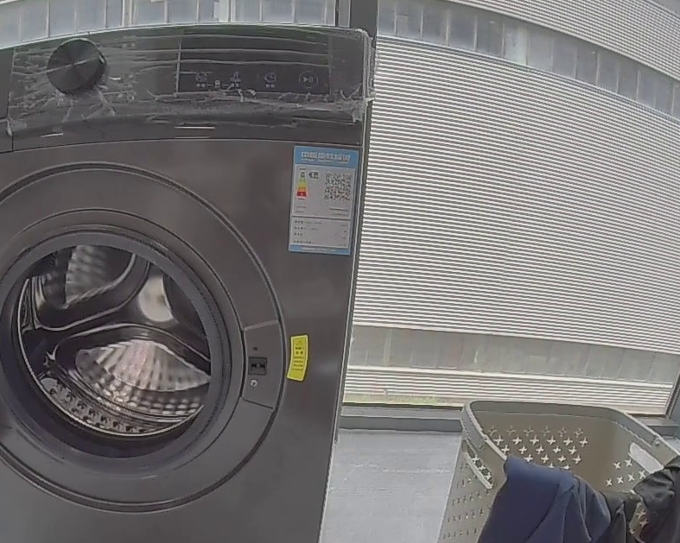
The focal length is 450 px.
Compute the norm of the vector from pixel <636, 507> to pixel <149, 55>. [cm] Round it.
Answer: Roughly 85 cm
Say the depth of pixel <149, 55>. [cm] Round it.
Answer: Roughly 43 cm
By what amount is pixel <414, 244> deeper than pixel <351, 158> in cm? Round it.
Answer: Roughly 86 cm
Pixel <453, 125> or pixel <636, 507>, farther from camera?
Answer: Pixel <453, 125>
